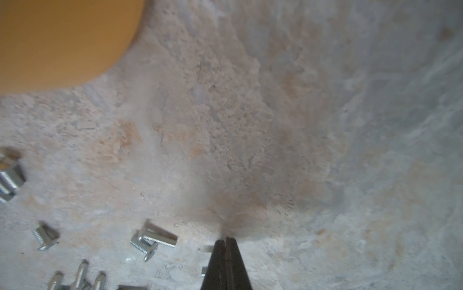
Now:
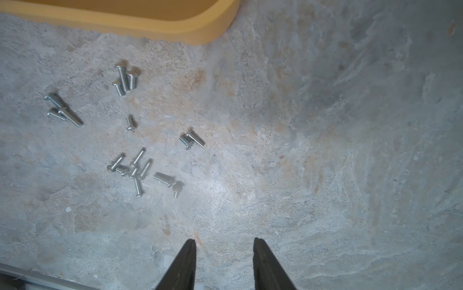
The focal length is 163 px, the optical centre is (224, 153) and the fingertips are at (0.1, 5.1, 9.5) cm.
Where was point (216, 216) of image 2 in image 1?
out of view
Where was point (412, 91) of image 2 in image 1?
out of view
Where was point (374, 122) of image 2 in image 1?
out of view
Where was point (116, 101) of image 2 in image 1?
[8, 207]
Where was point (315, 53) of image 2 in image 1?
[372, 18]
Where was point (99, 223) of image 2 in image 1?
out of view
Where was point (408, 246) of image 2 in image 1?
out of view
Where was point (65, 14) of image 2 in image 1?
out of view
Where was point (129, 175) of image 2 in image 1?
out of view
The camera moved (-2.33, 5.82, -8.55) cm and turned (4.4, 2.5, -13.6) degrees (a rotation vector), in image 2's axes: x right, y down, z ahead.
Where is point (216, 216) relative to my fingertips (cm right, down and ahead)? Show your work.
In image 1: out of view, so can't triangulate
Depth by eye ≈ 20.6 cm
Right of the camera ≈ -1.0 cm
Down from the camera ≈ 7.4 cm
Offset = (right, down, depth) - fingertips = (-1.0, 7.4, 20.6) - (0.1, 5.1, 9.5) = (-1.1, 2.3, 11.1) cm
Is that point where the fingertips would close? no
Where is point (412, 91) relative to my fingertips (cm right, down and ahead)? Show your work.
In image 1: out of view, so can't triangulate
Depth by eye ≈ 15.3 cm
Right of the camera ≈ 17.7 cm
Down from the camera ≈ -5.4 cm
Offset = (right, down, depth) - fingertips = (17.7, -5.4, 15.3) - (0.1, 5.1, 9.5) = (17.6, -10.5, 5.8) cm
Is that point where the fingertips would close? no
